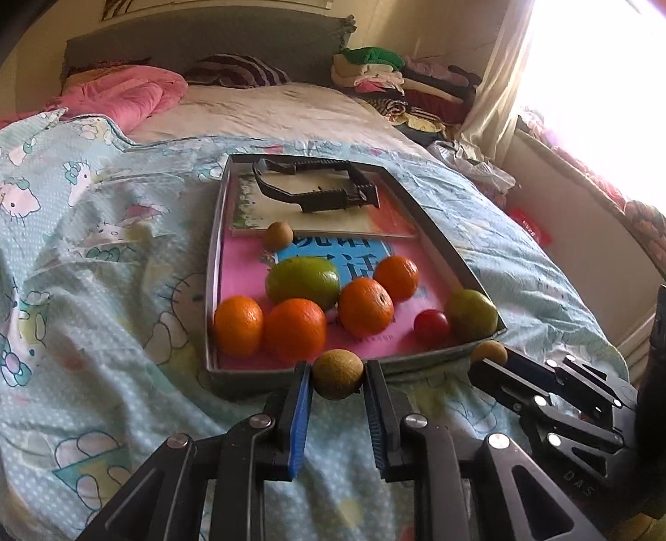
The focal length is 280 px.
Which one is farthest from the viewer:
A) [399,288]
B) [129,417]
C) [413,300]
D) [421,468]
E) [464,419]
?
[413,300]

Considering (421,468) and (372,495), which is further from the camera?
(372,495)

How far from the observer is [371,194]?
29.9 centimetres

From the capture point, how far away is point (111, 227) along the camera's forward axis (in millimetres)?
217

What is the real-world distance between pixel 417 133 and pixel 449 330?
1.664 m

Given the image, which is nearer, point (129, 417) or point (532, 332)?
point (129, 417)

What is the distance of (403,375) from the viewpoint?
18.0cm

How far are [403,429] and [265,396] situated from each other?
0.337 ft

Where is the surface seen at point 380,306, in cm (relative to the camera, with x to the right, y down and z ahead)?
(3.2, 2.4, 18.1)

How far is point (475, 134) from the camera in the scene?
148.9cm

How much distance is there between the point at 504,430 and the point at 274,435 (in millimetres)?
199

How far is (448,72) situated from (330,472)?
2.111 m

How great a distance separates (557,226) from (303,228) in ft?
5.460

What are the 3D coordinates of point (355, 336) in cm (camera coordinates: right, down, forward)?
(1.6, 4.6, 18.8)

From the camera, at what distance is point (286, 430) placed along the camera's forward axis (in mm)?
71

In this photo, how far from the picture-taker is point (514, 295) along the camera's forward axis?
0.969ft

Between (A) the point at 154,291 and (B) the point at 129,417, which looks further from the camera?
(A) the point at 154,291

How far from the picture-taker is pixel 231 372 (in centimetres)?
12.7

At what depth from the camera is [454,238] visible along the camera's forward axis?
338mm

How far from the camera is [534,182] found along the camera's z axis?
132.0cm

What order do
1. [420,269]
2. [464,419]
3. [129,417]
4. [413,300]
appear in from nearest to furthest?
1. [129,417]
2. [464,419]
3. [413,300]
4. [420,269]

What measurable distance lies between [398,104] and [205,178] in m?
1.513

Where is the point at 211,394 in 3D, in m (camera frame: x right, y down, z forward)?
(-0.071, 0.069, 0.134)
